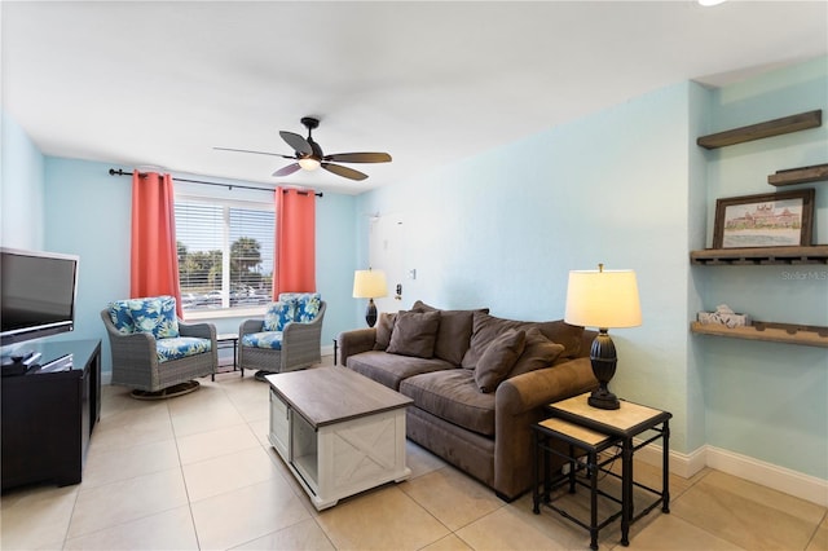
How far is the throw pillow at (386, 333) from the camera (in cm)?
393.4
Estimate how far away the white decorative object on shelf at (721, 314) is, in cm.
239.8
